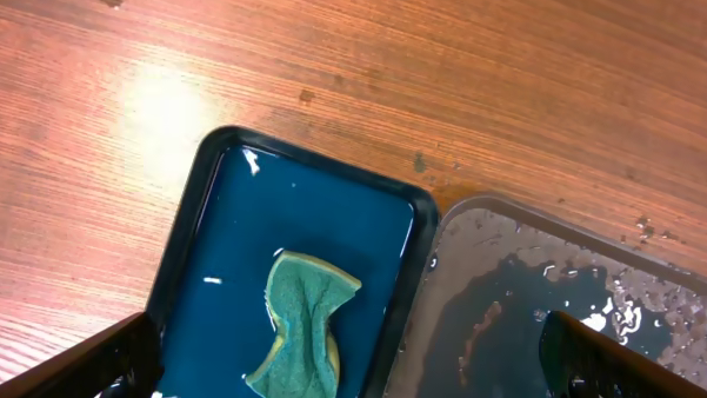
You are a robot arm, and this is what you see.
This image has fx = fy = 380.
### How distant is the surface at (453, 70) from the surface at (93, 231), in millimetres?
Around 331 millimetres.

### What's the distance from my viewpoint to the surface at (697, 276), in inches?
14.3 inches.

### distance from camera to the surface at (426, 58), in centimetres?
Close to 33.7 centimetres.

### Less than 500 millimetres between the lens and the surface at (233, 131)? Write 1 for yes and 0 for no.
1

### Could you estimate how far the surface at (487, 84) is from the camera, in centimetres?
It's roughly 34.3 centimetres from the lens.

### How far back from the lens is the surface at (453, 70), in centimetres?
Maybe 33.9 centimetres.

